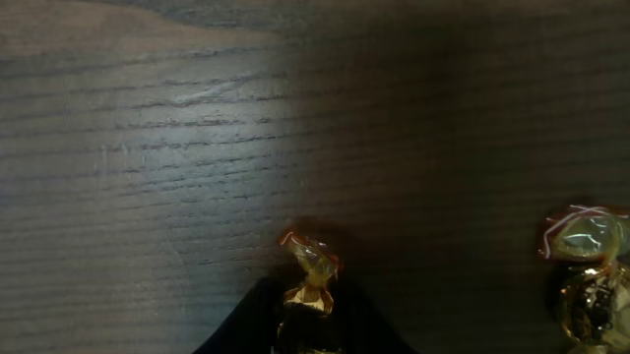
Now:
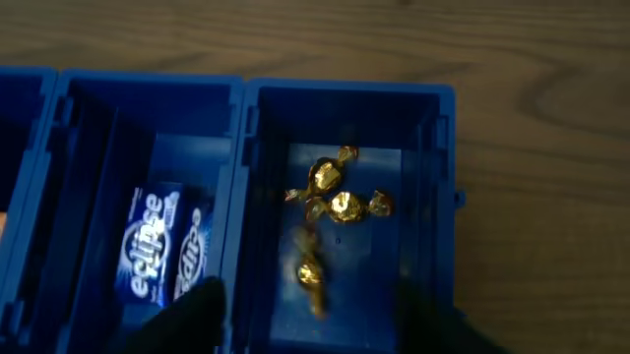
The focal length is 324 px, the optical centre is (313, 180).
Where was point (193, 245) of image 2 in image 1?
out of view
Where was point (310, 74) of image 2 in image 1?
out of view
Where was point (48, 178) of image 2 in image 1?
out of view
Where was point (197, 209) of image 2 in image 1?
out of view
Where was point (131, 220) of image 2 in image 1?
out of view
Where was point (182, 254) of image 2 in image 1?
out of view
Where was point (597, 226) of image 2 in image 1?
out of view
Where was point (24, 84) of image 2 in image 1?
out of view
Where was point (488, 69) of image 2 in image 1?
out of view
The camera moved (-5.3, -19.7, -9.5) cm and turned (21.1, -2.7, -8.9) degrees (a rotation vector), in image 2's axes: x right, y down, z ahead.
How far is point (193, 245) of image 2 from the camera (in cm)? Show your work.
Match in image 1: out of view, so can't triangulate
Depth ≈ 19.8 cm
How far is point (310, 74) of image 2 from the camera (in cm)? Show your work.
Match in image 1: out of view, so can't triangulate
Depth ≈ 24.8 cm
